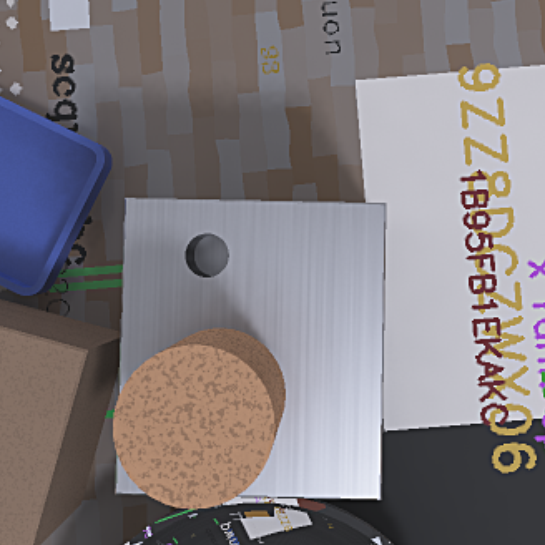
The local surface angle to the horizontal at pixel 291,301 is 0°.
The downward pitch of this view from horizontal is 86°.
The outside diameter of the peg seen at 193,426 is 3.5 cm.
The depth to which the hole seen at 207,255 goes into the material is 1.6 cm.
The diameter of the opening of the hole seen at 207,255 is 1.2 cm.
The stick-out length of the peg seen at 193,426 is 4.5 cm.
